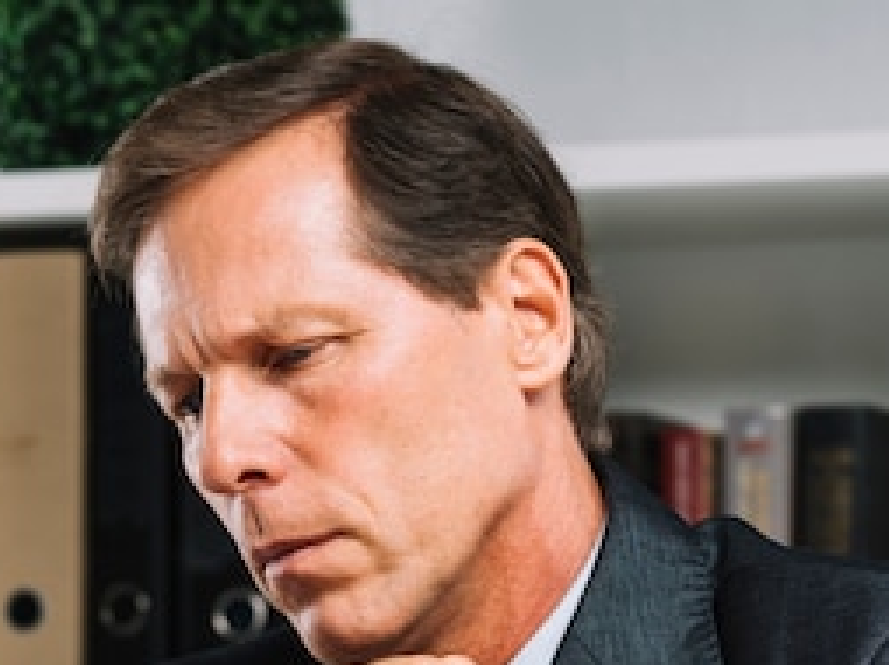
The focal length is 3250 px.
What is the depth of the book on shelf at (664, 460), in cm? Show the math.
Edge pixels: (609, 454), (723, 454)
Physical span ≈ 9.2 cm
Span in pixels = 723 − 609 = 114 px
Distance from the camera = focal length × physical span / span in pixels = 3250 × 9.2 / 114 = 262.3 cm
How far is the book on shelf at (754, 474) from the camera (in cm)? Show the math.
Edge pixels: (781, 404), (781, 543)
Physical span ≈ 11.2 cm
Span in pixels = 543 − 404 = 139 px
Distance from the camera = focal length × physical span / span in pixels = 3250 × 11.2 / 139 = 261.9 cm
